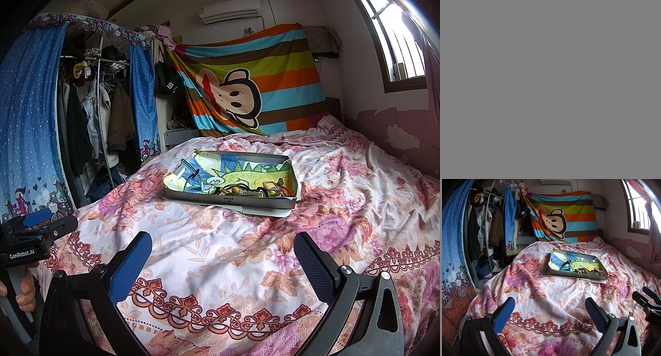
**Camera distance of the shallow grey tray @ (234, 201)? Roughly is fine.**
41 cm

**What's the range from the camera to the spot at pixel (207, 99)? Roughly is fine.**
151 cm

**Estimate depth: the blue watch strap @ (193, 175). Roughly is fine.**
54 cm

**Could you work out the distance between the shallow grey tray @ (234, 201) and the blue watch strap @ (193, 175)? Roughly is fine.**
19 cm

